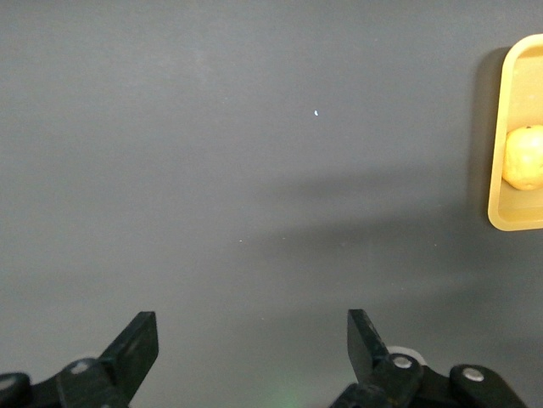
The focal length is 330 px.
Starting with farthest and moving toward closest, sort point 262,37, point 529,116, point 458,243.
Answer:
1. point 458,243
2. point 529,116
3. point 262,37

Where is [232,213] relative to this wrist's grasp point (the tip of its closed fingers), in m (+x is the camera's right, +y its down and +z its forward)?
(-0.052, -0.053, 0.337)

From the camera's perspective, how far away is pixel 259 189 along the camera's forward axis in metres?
0.491

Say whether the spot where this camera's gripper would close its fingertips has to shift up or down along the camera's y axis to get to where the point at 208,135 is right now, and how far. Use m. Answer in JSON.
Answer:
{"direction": "up", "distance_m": 0.164}

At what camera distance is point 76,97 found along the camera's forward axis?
1.474 ft

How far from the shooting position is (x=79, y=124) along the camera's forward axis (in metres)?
0.460

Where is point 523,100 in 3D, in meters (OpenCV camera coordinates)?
(0.348, -0.149, 0.455)

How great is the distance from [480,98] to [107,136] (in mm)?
530

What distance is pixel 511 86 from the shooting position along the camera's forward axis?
16.73 inches

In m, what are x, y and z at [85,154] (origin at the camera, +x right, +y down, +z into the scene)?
(-0.273, -0.077, 0.472)

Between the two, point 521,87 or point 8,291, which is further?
point 8,291

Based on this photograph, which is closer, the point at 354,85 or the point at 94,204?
the point at 354,85

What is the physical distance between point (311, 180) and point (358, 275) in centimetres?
17.7

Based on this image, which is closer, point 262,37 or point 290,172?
point 262,37

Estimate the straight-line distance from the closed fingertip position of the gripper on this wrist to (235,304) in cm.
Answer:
39.9

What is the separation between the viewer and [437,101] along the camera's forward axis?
18.01 inches

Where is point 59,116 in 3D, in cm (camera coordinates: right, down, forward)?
(-30.0, -12.7, 45.6)

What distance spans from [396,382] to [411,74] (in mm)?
449

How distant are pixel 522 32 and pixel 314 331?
1.743 feet

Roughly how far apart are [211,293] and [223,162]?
217 mm

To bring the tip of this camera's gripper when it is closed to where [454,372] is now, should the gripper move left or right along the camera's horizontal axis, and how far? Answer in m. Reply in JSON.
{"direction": "right", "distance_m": 0.066}

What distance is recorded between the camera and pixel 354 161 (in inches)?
18.92

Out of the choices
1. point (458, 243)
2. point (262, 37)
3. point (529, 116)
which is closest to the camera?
point (262, 37)

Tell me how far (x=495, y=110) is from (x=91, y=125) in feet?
1.876

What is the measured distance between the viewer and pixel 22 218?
49.8 cm

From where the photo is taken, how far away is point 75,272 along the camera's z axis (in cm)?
52.6

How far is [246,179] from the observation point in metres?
0.486
